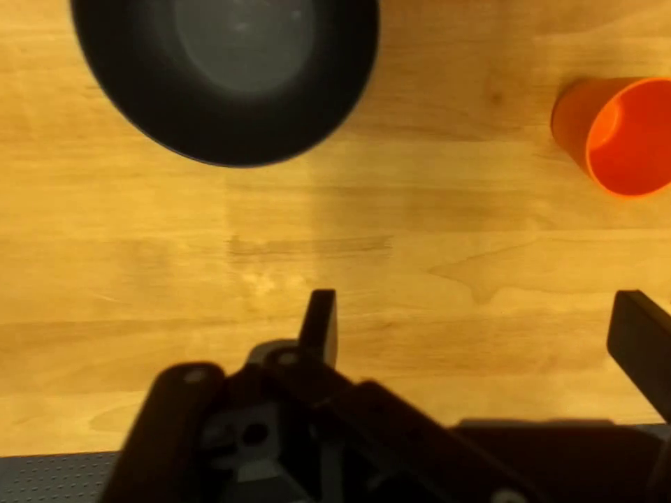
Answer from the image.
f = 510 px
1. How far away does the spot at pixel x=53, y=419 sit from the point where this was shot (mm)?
513 millimeters.
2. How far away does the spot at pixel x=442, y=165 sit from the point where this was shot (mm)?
406 millimeters.
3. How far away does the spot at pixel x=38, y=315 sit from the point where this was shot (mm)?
462 millimeters.
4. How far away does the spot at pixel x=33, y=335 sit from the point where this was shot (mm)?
471 millimeters.
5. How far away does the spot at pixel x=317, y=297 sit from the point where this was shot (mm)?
150 millimeters.
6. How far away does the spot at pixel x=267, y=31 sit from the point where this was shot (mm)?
361 millimeters.
